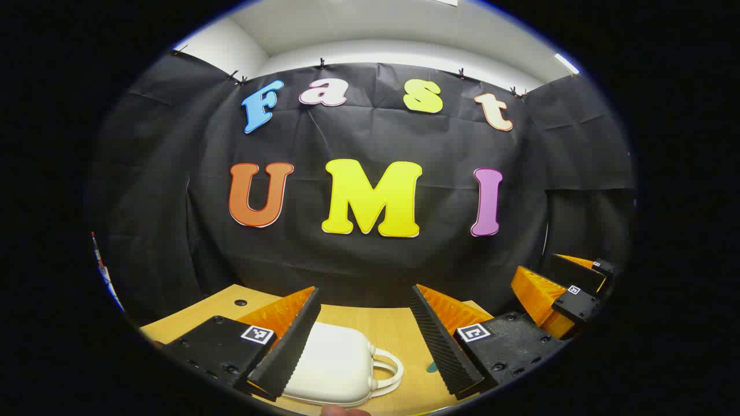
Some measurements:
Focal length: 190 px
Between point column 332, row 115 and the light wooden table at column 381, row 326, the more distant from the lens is point column 332, row 115.
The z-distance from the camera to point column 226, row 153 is 59.3 cm.
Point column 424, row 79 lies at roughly 62.8 cm from the camera.
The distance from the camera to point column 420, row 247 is 59.9 cm.
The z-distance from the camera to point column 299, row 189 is 60.1 cm.
